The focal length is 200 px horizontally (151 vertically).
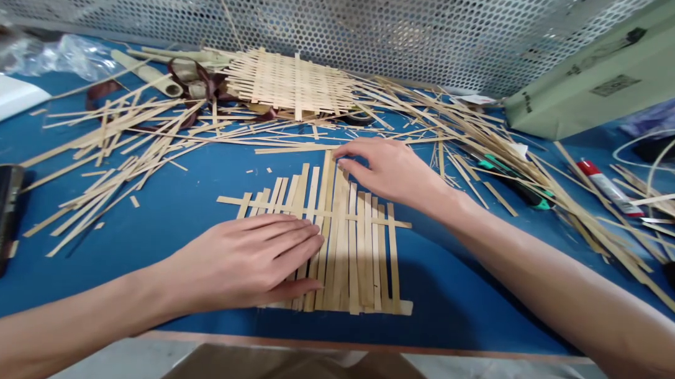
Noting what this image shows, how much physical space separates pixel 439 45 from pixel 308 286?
0.558 meters

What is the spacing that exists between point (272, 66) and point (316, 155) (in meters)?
0.225

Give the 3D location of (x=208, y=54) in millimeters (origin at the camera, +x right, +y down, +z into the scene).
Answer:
(-241, -335, 320)

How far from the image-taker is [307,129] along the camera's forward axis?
0.331 m

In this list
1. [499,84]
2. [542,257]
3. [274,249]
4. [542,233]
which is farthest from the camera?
[499,84]

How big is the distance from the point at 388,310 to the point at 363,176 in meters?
0.194

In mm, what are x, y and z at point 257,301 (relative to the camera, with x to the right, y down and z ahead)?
(-69, 126, 166)

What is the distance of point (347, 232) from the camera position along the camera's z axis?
0.259m

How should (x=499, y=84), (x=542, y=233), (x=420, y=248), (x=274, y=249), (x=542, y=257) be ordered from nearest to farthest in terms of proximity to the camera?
(x=274, y=249) < (x=542, y=257) < (x=420, y=248) < (x=542, y=233) < (x=499, y=84)

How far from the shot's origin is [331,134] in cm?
33.7

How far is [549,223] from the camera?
35.1 cm

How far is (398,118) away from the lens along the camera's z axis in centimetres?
39.7

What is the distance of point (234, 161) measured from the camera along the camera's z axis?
0.881ft

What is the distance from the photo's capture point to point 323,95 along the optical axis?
1.080 ft

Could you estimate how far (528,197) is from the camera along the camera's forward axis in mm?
358

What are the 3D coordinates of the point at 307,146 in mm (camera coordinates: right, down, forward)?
(-50, -94, 310)

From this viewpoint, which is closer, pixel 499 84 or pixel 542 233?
pixel 542 233

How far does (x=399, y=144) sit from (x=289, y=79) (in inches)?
10.01

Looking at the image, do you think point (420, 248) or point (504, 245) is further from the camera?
point (420, 248)

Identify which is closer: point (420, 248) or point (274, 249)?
point (274, 249)

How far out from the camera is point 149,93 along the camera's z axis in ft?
0.921

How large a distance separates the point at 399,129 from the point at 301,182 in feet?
0.799

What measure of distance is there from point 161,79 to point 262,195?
0.987 feet
